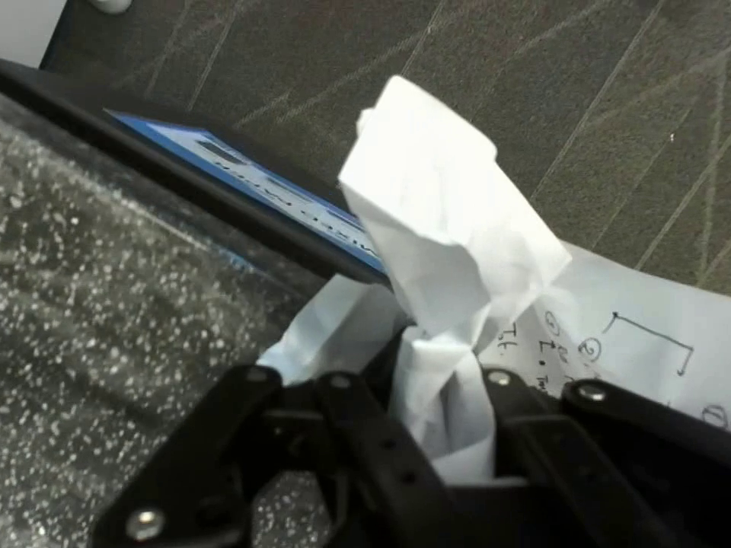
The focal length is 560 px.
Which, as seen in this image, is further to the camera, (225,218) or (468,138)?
(225,218)

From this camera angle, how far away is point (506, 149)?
39.75 inches

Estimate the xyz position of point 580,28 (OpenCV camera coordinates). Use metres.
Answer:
(0.357, -0.411, 0.970)

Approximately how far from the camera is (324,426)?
0.109m

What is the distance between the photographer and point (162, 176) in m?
0.346

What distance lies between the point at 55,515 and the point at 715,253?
1.114 m

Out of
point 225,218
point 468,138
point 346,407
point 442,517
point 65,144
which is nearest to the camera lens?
point 442,517

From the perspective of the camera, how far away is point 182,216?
179mm

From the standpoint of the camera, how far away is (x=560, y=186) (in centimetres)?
101.9

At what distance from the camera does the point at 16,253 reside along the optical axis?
0.174 m

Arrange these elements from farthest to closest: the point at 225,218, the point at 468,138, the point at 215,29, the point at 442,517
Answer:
the point at 215,29 → the point at 225,218 → the point at 468,138 → the point at 442,517

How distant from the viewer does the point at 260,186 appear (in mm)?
437

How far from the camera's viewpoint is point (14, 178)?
0.555 ft

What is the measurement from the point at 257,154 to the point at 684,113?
0.743 m

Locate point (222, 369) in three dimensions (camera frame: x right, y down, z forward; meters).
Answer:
(-0.047, 0.032, 0.181)

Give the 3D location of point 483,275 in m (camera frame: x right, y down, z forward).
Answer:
(0.027, 0.000, 0.131)

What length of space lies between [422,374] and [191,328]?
0.086 meters

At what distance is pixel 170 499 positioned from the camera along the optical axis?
8.3 cm

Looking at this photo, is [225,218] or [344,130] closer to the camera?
[225,218]

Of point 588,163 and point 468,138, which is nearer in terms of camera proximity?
point 468,138

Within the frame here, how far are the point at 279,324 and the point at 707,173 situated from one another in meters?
1.048

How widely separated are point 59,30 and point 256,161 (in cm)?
67.1

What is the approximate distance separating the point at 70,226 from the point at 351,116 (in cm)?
87.9
